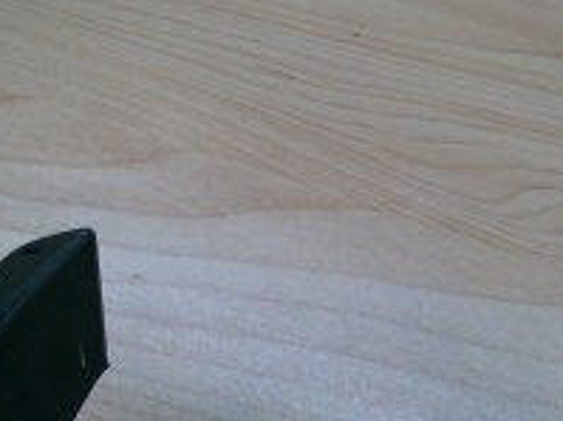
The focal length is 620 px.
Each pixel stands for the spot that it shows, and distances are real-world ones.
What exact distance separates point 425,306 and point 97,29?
14.1 cm

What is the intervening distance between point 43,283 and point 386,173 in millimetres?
121

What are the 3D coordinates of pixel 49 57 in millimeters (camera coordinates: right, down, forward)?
(-74, -49, 199)

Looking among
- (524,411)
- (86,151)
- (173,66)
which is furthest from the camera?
(173,66)

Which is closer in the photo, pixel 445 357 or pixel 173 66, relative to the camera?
pixel 445 357

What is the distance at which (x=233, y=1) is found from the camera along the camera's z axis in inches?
8.78

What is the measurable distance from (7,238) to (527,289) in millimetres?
133

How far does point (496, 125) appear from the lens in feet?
0.632

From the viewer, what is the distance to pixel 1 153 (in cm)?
17.3

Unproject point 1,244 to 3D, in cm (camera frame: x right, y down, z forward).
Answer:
(-7.0, 0.9, 15.6)

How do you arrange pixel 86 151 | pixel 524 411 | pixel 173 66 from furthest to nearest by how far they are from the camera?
pixel 173 66 > pixel 86 151 > pixel 524 411

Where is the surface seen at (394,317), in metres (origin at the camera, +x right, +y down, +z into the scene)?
(0.028, 0.026, 0.150)

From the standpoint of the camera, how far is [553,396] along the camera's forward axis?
0.139m

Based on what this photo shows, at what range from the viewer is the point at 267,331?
0.146m

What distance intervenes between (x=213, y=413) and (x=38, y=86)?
0.384 ft

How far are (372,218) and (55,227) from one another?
0.084m

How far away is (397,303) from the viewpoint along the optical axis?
0.499ft

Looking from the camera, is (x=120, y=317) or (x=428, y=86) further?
(x=428, y=86)

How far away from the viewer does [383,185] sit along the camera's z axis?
6.89 inches

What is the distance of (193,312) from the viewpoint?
14.8cm

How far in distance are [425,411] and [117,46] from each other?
0.485 feet

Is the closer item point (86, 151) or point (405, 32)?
point (86, 151)

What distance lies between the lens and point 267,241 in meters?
0.161
